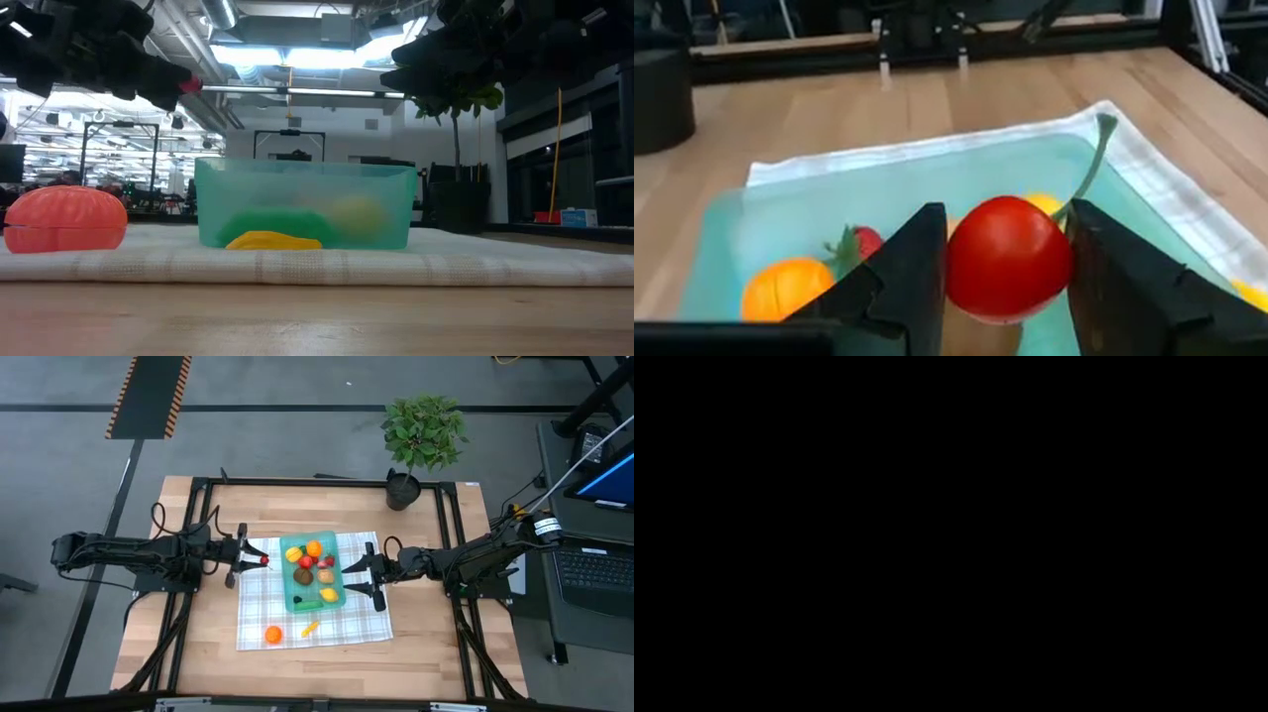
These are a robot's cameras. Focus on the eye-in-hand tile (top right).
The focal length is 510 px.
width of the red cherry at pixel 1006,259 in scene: 1in
